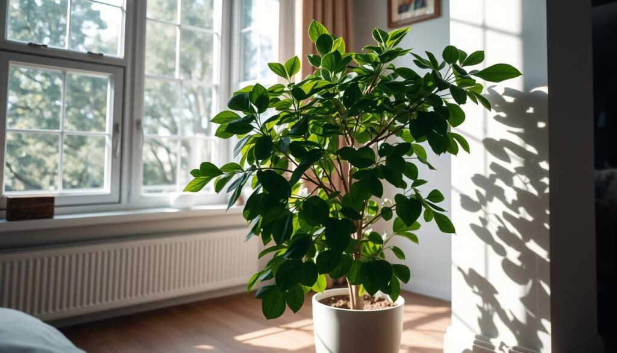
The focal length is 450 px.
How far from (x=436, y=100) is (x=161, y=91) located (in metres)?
2.43

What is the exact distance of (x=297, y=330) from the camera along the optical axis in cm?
258

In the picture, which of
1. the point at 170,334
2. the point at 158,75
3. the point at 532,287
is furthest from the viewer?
the point at 158,75

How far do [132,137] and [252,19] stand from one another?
132 cm

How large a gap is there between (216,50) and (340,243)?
2737 millimetres

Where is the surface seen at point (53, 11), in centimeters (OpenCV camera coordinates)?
(-156, -100, 273)

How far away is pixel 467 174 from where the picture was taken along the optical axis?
6.20ft

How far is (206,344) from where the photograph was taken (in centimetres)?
235

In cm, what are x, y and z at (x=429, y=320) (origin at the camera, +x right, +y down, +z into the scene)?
(76, 89, 279)

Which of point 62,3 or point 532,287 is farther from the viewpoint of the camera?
point 62,3

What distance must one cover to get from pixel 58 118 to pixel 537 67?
2.66m

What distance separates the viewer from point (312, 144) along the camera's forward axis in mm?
1358

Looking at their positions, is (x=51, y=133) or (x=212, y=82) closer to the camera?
(x=51, y=133)

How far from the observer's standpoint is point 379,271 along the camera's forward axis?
128 centimetres

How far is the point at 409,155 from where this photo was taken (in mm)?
1580

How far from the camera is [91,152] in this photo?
2916 mm

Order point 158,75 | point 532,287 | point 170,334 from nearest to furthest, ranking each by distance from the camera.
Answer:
point 532,287 → point 170,334 → point 158,75

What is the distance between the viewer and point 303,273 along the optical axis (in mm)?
1249

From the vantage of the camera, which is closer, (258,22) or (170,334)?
(170,334)

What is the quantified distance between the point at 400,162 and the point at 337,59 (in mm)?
380

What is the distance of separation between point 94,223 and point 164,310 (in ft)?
2.45

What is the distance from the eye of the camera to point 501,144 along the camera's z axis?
1782mm

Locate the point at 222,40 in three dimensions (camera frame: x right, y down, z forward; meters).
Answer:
(-0.68, -1.07, 3.54)
